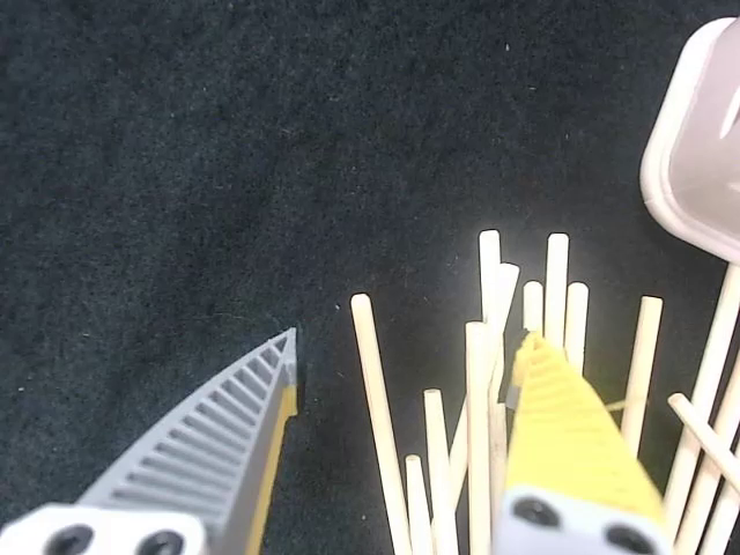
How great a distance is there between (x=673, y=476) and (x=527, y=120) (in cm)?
11.8

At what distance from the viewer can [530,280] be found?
0.162 meters

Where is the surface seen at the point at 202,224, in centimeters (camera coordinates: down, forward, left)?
(-1.4, 15.8, 4.6)

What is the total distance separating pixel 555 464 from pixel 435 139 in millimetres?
105

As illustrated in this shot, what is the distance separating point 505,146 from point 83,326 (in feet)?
0.452

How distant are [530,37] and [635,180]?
56 millimetres

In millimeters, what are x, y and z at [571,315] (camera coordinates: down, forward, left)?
(14, 162, -66)

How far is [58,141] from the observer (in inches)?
6.19

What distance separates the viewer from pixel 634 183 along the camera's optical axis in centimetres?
16.6

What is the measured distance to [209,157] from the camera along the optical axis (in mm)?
159

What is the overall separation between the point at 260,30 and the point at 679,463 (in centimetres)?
18.4

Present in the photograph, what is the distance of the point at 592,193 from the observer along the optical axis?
0.165m

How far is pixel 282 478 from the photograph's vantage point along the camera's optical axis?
15.6cm

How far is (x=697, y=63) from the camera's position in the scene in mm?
160

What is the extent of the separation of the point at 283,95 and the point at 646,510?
13.8 centimetres

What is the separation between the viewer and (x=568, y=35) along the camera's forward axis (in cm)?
16.7

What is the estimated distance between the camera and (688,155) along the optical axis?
0.496 feet

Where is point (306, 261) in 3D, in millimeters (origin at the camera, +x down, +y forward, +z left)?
(-3, 159, 15)
